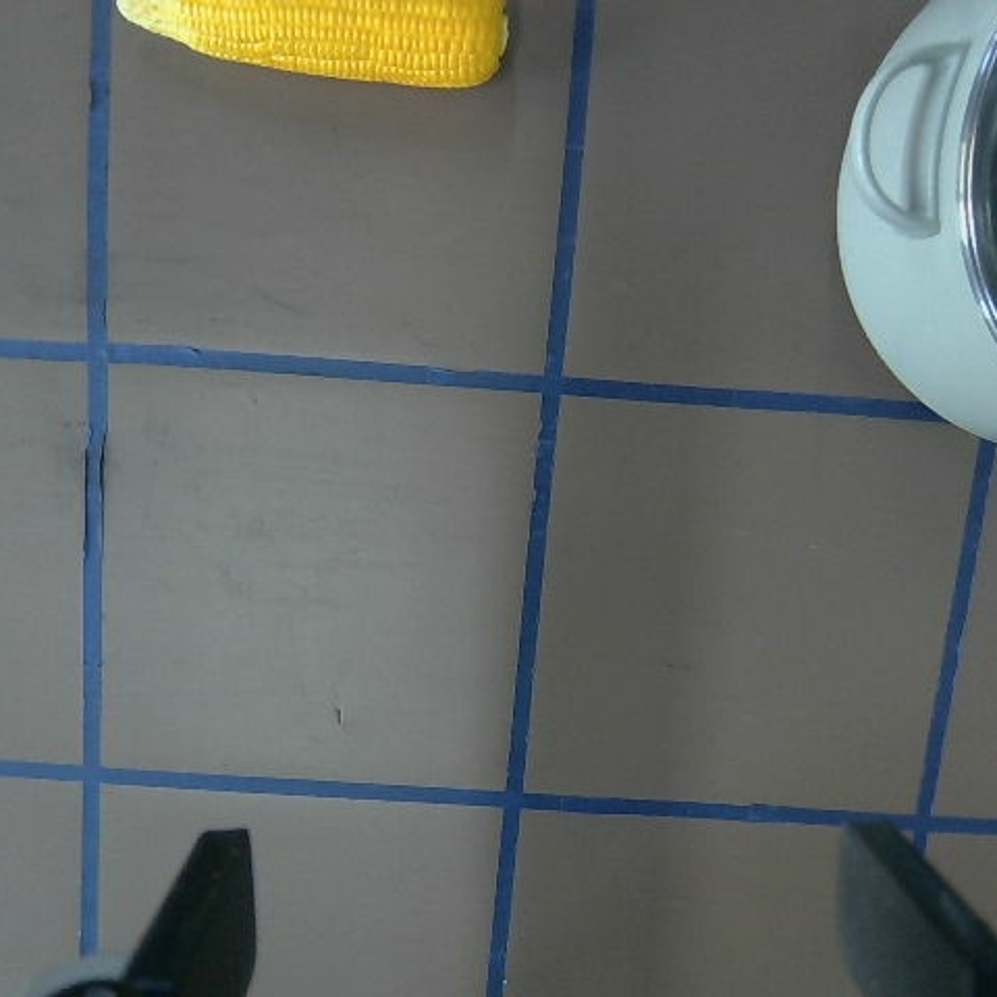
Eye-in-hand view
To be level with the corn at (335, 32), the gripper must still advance 31cm.
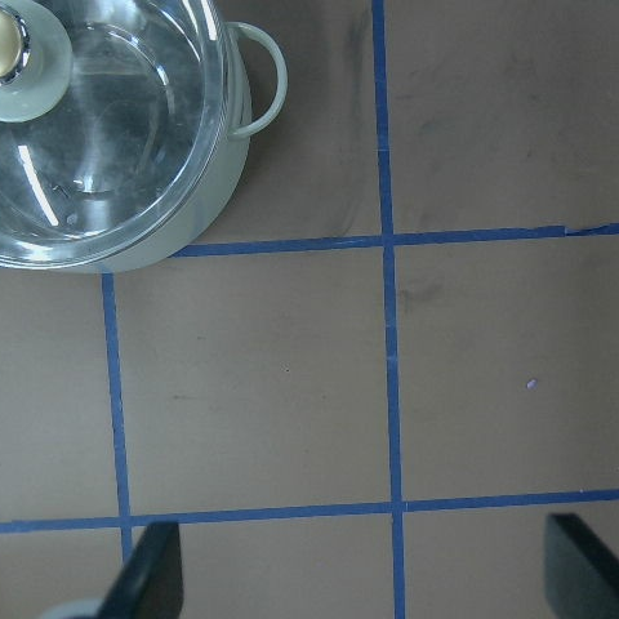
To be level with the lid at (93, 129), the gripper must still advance 31cm.
